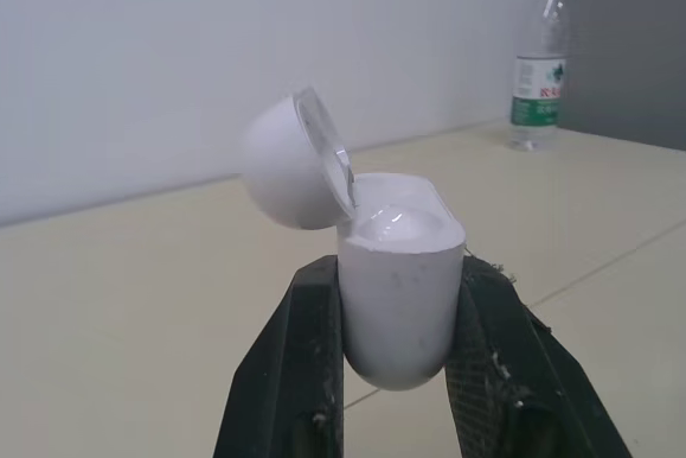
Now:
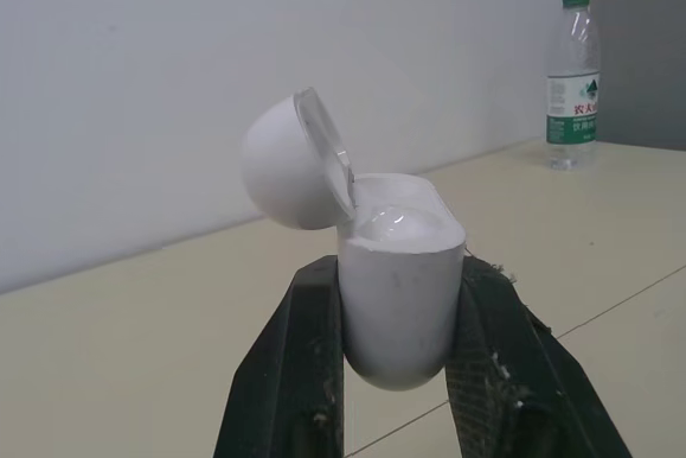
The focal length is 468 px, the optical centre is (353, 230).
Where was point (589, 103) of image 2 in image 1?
[554, 87]
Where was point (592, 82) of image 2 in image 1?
[559, 66]
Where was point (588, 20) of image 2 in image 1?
[560, 4]
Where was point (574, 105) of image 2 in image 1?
[540, 87]
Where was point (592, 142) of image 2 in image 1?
[554, 127]
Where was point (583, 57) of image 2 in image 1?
[552, 41]
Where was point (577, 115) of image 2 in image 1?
[542, 98]
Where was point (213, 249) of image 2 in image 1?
[171, 210]
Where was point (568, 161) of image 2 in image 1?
[529, 143]
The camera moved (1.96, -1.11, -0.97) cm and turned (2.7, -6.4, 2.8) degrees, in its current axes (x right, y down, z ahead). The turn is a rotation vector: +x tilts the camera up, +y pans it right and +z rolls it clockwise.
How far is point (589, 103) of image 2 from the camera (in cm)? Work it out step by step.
Match in image 1: (554, 87)
Lens distortion: small
Without the rotation = (554, 87) rotated by (-2.7, 6.4, -2.8) degrees = (609, 92)
Disparity in x = 609 - 589 = 20 px
Pixels from centre = 609 - 353 = 256 px
Depth = (focal length * move right - pixels from centre * move ahead) / disparity = (468 * 1.96 - 256 * (-0.97)) / 20 = (917.28 - (-248.32)) / 20 = 1165.6 / 20 = 58.3 cm
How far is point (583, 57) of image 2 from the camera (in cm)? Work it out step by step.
Match in image 1: (552, 41)
Lens distortion: small
Without the rotation = (552, 41) rotated by (-2.7, 6.4, -2.8) degrees = (603, 46)
Disparity in x = 603 - 583 = 20 px
Pixels from centre = 603 - 353 = 250 px
Depth = (focal length * move right - pixels from centre * move ahead) / disparity = (468 * 1.96 - 250 * (-0.97)) / 20 = (917.28 - (-242.5)) / 20 = 1159.78 / 20 = 58.0 cm
